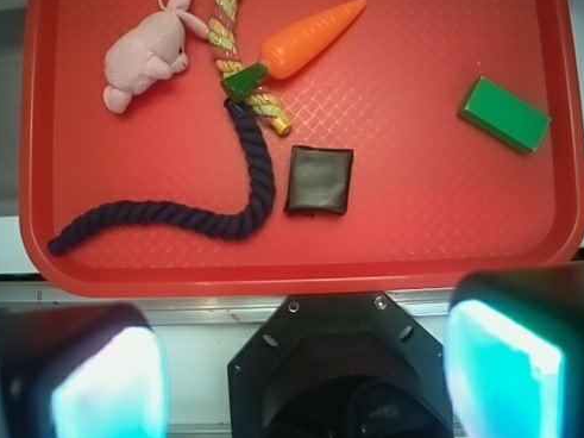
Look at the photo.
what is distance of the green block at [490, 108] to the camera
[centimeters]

roughly 29.9 cm

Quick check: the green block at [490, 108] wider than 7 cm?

nope

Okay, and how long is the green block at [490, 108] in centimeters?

roughly 6.7 cm

